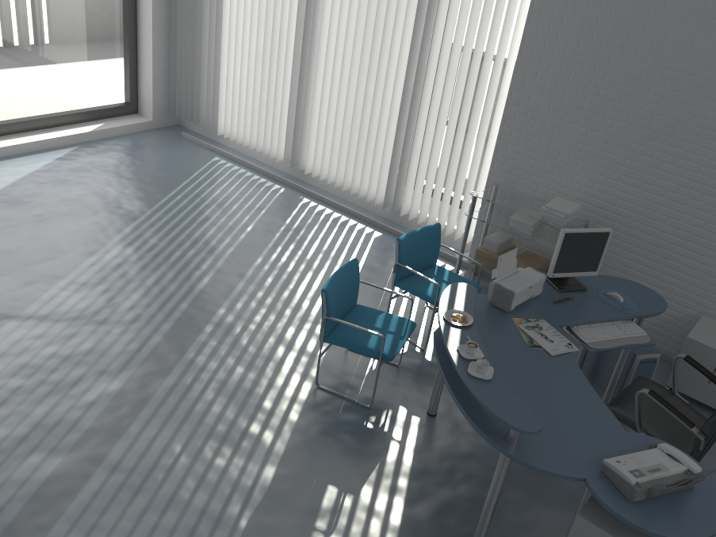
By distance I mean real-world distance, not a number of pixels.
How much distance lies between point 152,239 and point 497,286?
10.2ft

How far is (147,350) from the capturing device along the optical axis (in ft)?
14.9

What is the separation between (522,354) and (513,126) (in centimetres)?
244

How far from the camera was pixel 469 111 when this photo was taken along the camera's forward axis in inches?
234

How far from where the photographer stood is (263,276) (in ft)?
18.3

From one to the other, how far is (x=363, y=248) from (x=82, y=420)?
118 inches

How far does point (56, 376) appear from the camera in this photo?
4219 millimetres

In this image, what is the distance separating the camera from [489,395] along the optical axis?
3.15 metres

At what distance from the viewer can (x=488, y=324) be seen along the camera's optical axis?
3.96 m

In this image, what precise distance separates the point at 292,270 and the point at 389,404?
1.72 metres

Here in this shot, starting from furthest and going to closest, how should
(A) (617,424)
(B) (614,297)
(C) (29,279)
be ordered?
1. (C) (29,279)
2. (B) (614,297)
3. (A) (617,424)

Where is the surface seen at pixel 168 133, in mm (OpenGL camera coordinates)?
(-2170, 1544, -8105)

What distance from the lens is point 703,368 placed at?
4.04 m

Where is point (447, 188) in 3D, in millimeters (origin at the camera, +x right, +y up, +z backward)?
(791, 707, -6207)

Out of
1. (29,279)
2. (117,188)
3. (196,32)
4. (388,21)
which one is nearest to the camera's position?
(29,279)

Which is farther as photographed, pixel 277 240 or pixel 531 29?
pixel 277 240

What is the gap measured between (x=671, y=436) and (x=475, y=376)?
1405 mm

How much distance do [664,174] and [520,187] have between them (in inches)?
43.9

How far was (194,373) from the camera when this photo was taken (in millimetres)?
4413

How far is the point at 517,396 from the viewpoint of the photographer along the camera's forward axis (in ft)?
10.4

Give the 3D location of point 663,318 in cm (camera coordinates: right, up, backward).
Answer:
(230, -38, -527)

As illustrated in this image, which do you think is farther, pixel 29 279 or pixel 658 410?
pixel 29 279

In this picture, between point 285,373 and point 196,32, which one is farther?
point 196,32
